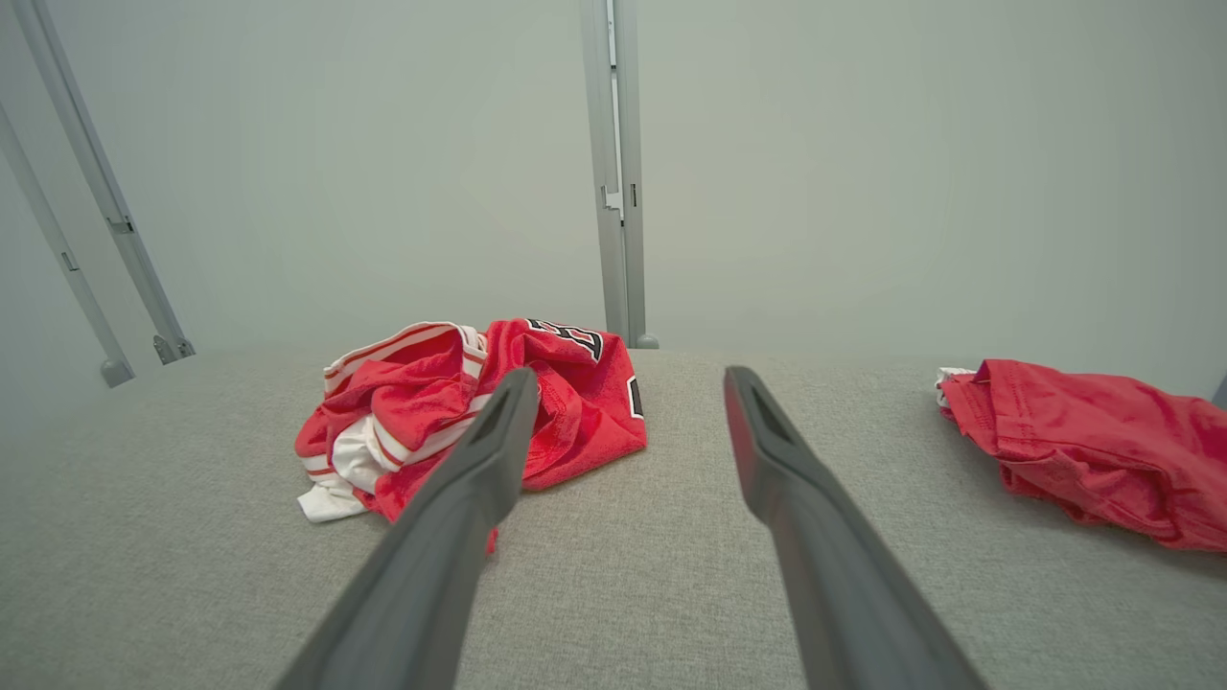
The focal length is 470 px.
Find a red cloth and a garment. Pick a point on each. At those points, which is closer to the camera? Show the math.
Red cloth: at (1105, 447), depth ~ 24.6 cm
Garment: at (410, 386), depth ~ 30.0 cm
Depths: 24.6 < 30.0
Closer: red cloth
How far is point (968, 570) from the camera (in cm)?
24.0
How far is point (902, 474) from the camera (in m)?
0.30
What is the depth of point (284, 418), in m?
0.41
